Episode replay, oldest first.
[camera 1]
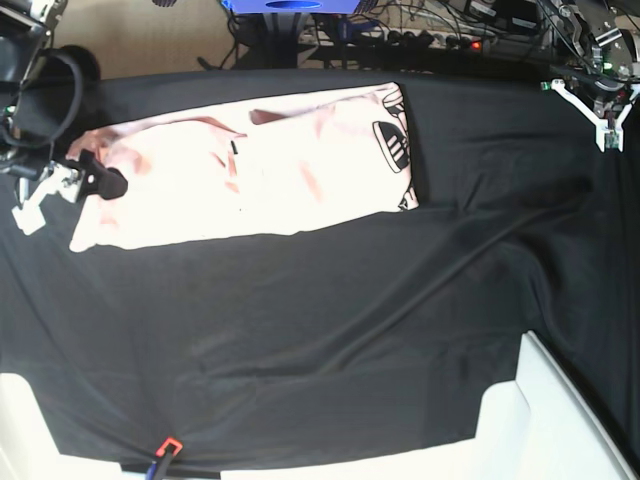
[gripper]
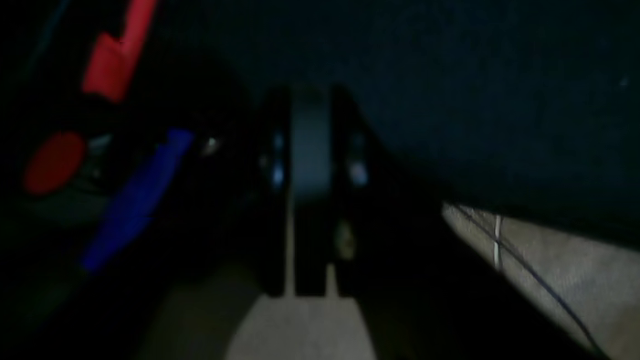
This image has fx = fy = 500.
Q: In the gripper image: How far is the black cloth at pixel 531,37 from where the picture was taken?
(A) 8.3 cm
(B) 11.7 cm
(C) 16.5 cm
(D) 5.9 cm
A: (B) 11.7 cm
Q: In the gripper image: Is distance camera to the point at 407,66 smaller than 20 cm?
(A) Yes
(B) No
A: (A) Yes
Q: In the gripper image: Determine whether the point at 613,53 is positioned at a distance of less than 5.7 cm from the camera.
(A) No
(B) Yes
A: (A) No
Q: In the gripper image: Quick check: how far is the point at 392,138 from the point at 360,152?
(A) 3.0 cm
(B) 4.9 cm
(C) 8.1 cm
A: (B) 4.9 cm
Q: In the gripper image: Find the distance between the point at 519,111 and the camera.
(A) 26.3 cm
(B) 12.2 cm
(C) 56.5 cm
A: (B) 12.2 cm
